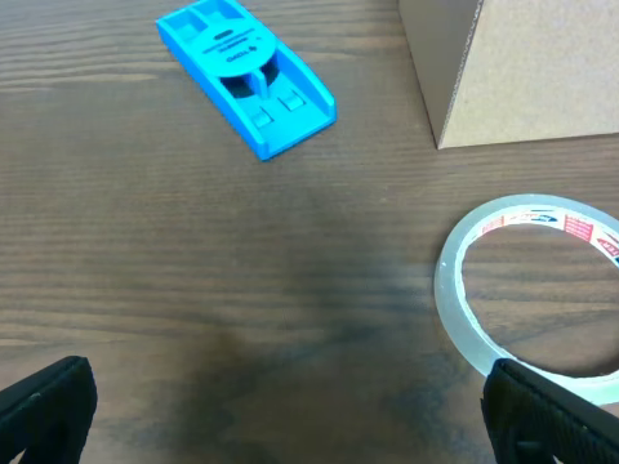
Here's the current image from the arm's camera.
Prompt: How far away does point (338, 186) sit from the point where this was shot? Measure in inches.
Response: 8.9 in or so.

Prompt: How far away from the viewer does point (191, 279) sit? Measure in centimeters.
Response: It's 20.3 cm away.

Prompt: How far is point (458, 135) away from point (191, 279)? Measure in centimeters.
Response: About 15.7 cm.

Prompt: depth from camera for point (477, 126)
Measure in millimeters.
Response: It's 221 mm away.

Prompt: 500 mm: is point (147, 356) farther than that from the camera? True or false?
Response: False

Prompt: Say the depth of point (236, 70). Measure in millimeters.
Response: 239 mm or so.

